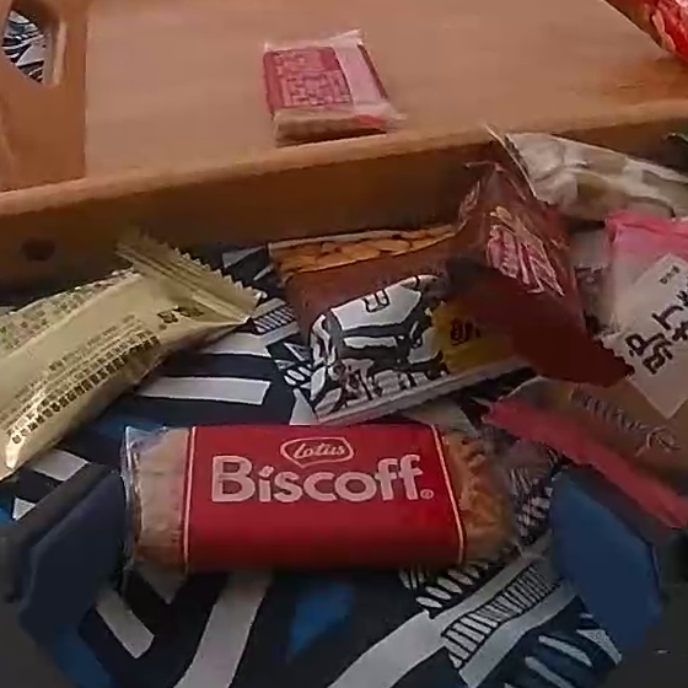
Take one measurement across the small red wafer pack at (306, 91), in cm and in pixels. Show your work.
Physical span ≈ 3.7 cm
Edges: (265, 98), (379, 80)
Span in the image = √((379 - 265)² + (98 - 80)²) = 115 px
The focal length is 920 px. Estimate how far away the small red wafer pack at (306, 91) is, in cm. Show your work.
Depth = focal length · physical span / span in the image = 920 · 3.7 / 115 = 29.6 cm
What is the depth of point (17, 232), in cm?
21.5
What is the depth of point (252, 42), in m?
0.34
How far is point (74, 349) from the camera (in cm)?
19.0
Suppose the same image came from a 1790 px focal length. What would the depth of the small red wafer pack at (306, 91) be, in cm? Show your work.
Depth = focal length · physical span / span in the image = 1790 · 3.7 / 115 = 57.6 cm
